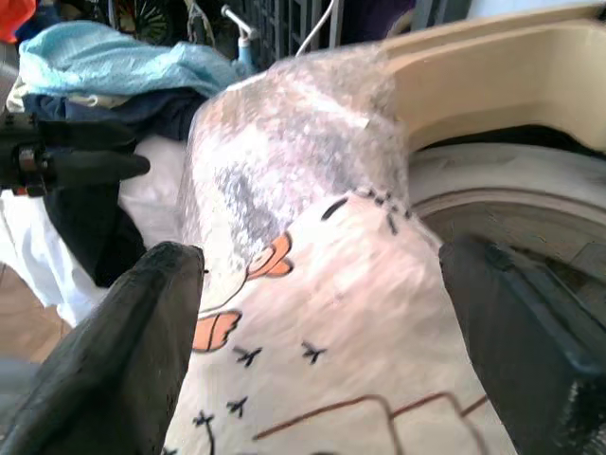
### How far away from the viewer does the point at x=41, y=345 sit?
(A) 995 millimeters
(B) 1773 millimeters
A

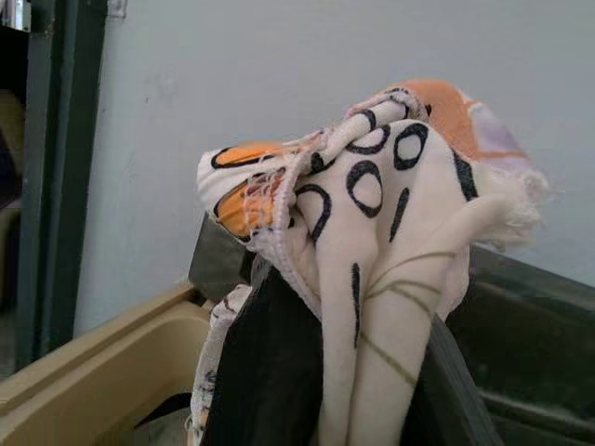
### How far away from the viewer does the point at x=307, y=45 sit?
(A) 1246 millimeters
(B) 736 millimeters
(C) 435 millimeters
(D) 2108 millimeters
C

